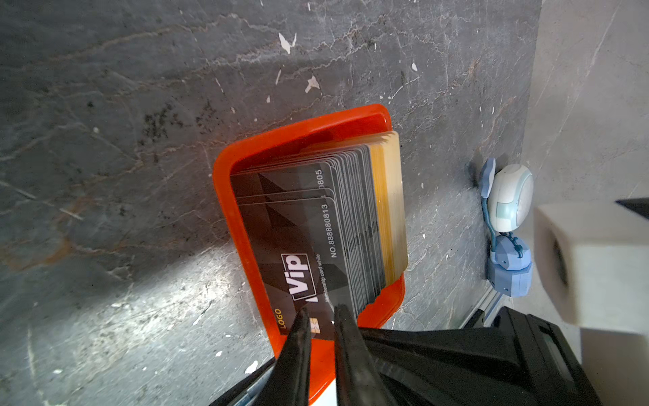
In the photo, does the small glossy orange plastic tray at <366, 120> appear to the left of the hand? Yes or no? No.
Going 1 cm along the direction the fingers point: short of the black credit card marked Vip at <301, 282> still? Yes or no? Yes.
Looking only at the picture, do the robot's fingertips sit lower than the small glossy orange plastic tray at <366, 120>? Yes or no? Yes.
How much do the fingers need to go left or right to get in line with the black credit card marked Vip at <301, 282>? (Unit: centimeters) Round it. 1 left
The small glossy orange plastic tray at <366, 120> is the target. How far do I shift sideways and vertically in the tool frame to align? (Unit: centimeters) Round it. 2 right and 7 up
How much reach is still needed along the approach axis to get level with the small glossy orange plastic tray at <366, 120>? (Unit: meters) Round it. 0.06
